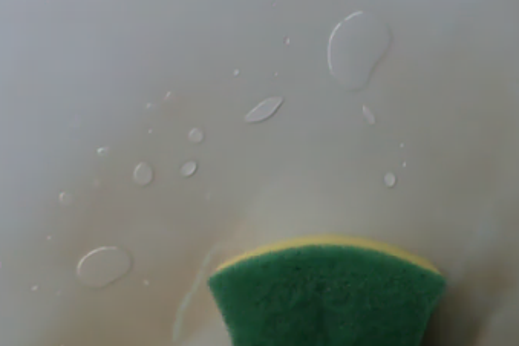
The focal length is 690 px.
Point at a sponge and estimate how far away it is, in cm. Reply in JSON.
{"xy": [326, 297], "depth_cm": 17.8}
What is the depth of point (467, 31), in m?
0.261
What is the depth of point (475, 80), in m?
0.262
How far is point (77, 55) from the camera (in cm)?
25.7
